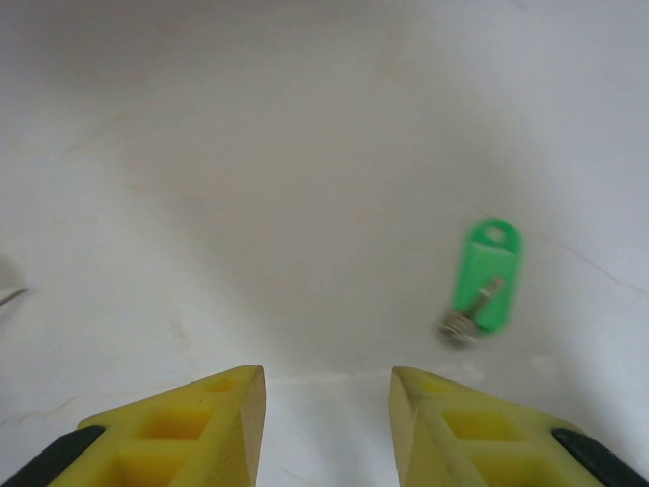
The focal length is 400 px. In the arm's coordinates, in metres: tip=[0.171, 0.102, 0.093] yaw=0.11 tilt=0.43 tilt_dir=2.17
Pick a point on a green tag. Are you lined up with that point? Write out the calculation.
Green tag: at (494, 244)
Spot straight below the gripper: (367, 302)
Gap right in the picture: about 0.051 m
Gap up in the picture: about 0.028 m
Picture right, in the arm's axes = (cos(yaw), sin(yaw)) = (cos(0.11), sin(0.11)) = (0.994, 0.110)
Picture up, in the arm's axes = (-sin(yaw), cos(yaw)) = (-0.110, 0.994)
Move = gap right * picture right + gap up * picture up = 0.051 * (0.994, 0.110) + 0.028 * (-0.110, 0.994) = (0.048, 0.033) m
Goal = tip + move = (0.171, 0.102) + (0.048, 0.033) = (0.219, 0.135) m
Distance to move = sqrt(0.048^2 + 0.033^2) = 0.058 m
Lined up (within 0.02 m)? 0.058 >= 0.02, so no
